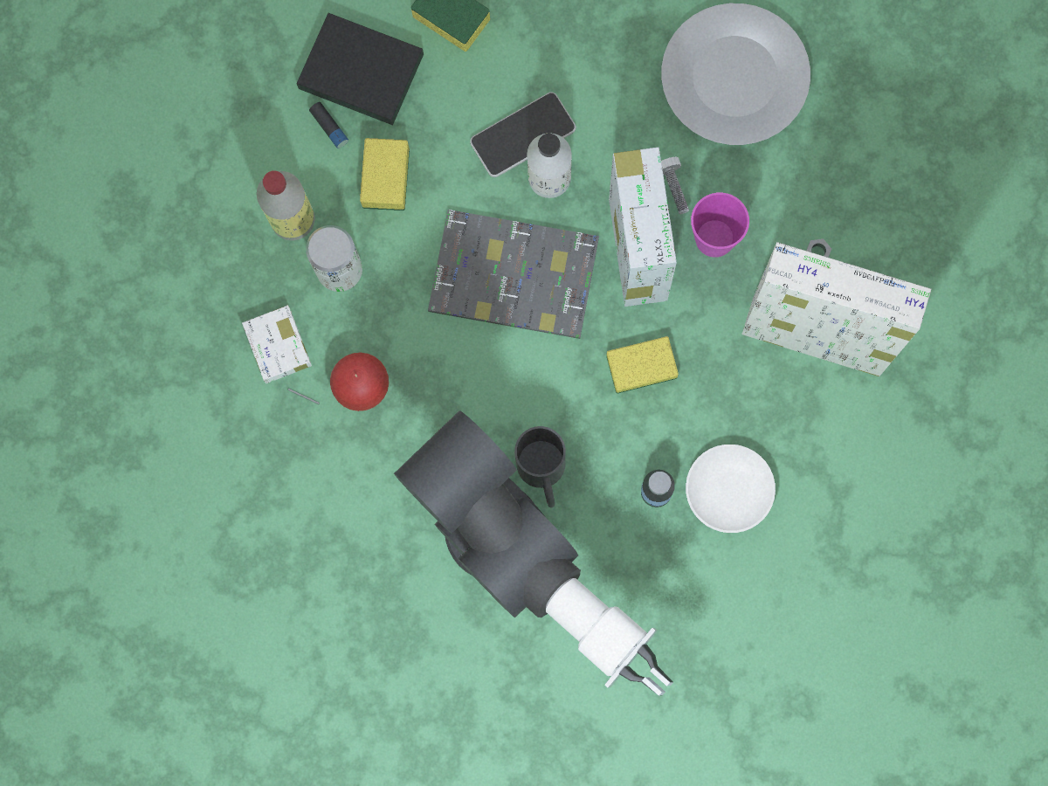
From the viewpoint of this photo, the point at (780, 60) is 9 ft away.
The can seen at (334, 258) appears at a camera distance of 9 ft.
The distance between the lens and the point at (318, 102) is 9 ft.
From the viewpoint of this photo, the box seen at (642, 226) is 8 ft away.
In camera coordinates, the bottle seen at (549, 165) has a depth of 9 ft.
